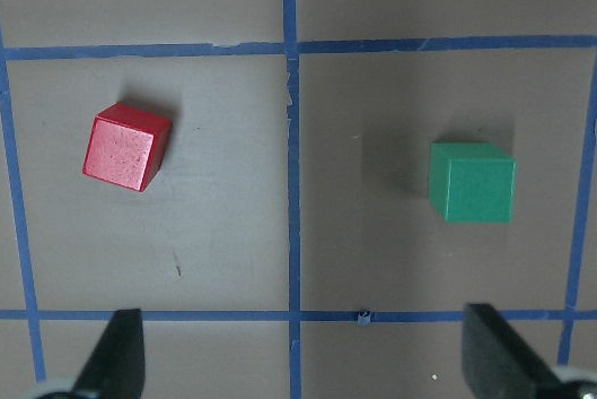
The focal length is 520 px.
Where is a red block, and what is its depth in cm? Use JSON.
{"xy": [128, 139], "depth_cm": 38.9}
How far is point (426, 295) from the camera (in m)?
0.46
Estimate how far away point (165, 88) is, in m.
0.43
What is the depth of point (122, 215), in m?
0.46
